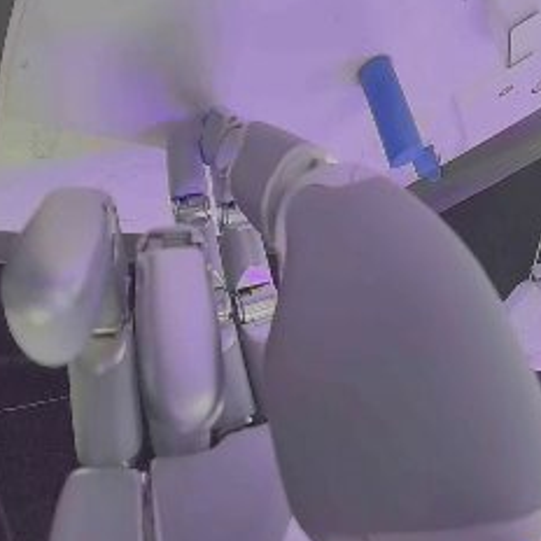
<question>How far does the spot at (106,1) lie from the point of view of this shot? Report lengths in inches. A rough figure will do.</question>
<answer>3 inches.</answer>
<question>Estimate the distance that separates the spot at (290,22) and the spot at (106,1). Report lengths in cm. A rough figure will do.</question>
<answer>6 centimetres.</answer>
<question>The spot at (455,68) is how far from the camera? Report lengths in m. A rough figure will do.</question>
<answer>0.15 metres.</answer>
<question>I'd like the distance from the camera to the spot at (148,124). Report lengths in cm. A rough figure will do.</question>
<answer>13 centimetres.</answer>
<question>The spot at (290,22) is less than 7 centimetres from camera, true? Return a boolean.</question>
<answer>False</answer>
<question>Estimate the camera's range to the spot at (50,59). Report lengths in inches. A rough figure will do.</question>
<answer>3 inches.</answer>
